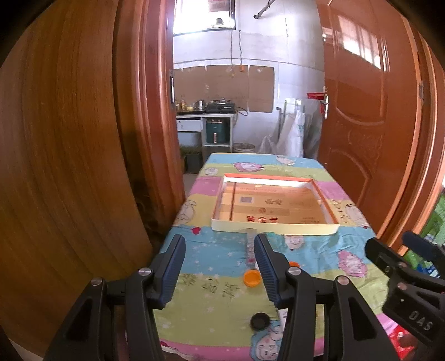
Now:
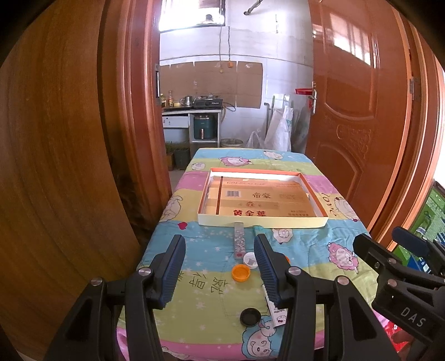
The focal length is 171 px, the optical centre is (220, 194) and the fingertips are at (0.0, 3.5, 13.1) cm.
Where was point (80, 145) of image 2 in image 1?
[97, 150]
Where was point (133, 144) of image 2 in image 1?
[148, 149]
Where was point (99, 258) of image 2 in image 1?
[113, 261]
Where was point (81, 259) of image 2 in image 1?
[95, 261]
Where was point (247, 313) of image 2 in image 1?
[256, 318]
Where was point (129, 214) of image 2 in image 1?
[143, 218]
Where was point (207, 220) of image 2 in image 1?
[220, 225]
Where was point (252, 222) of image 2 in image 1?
[264, 228]
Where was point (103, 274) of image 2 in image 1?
[111, 276]
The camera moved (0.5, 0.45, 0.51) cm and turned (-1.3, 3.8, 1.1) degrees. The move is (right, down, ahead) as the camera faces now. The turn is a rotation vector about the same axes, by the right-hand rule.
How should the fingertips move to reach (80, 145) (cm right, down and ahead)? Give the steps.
Match in image 1: (97, 150)
Lens distortion: too large to triangulate
Estimated depth ~ 14.9 cm
Right of the camera ~ -17.0 cm
Down from the camera ~ -5.9 cm
From the fingertips = (right, down, depth) - fingertips = (-17.0, -5.9, 14.9) - (0.0, 3.5, 13.1) = (-17.0, -9.4, 1.8) cm
Is that point where the fingertips would close? no
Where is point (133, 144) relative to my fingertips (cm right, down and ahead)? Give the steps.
Match in image 1: (148, 149)
Lens distortion: too large to triangulate
Estimated depth ~ 27.6 cm
Right of the camera ~ -16.2 cm
Down from the camera ~ -9.2 cm
From the fingertips = (right, down, depth) - fingertips = (-16.2, -9.2, 27.6) - (0.0, 3.5, 13.1) = (-16.2, -12.7, 14.5) cm
Is that point where the fingertips would close? no
